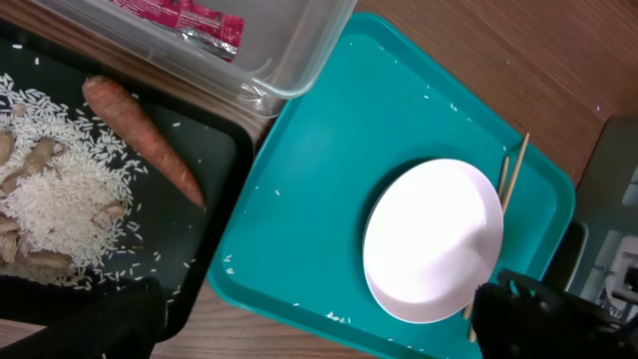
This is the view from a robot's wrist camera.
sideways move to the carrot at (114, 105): 0.15 m to the left
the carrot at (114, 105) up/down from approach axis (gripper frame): 0.02 m up
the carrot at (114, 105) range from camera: 0.23 m
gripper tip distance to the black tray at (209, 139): 0.22 m
